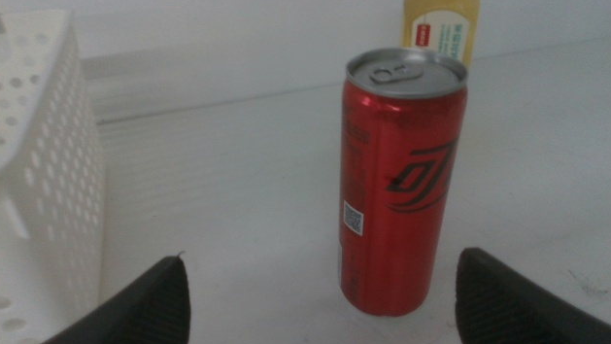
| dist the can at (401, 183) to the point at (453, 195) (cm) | 18 |
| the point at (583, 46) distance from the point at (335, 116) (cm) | 39 |
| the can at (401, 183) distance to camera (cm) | 20 |
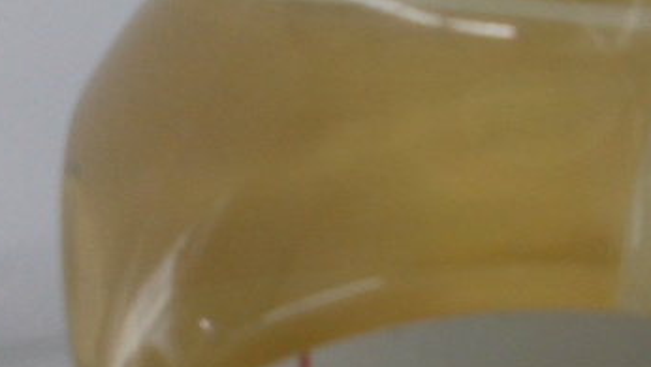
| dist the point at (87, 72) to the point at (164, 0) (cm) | 10 |
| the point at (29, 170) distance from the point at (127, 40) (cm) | 13 |
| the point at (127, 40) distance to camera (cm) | 33 |
